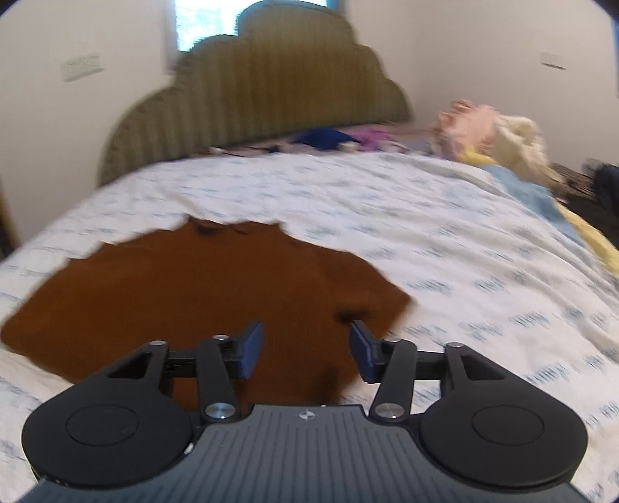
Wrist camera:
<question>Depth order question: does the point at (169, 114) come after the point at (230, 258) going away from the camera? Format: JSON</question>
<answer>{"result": true}</answer>
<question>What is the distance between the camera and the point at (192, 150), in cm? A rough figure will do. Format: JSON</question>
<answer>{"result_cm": 114}</answer>
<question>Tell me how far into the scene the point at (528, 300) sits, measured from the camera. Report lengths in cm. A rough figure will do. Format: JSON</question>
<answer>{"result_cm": 24}</answer>
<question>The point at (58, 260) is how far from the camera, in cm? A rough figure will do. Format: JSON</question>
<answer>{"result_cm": 36}</answer>
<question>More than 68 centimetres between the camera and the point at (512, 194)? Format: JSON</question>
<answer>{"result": false}</answer>
